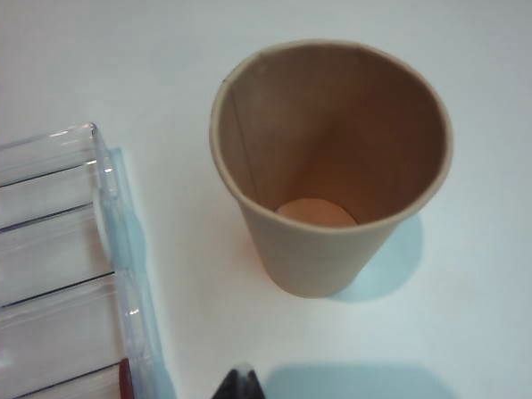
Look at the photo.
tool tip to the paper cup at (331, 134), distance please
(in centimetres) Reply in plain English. My estimate: 10.8 cm.
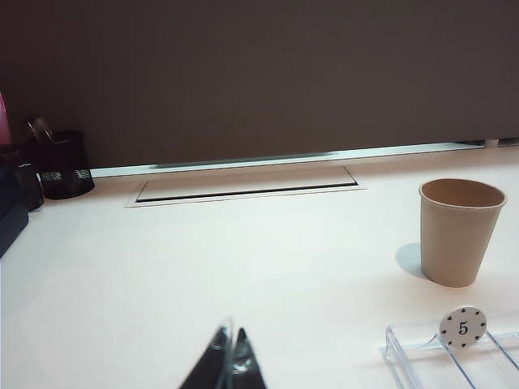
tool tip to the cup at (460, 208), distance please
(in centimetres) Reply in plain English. My estimate: 28.8 cm.
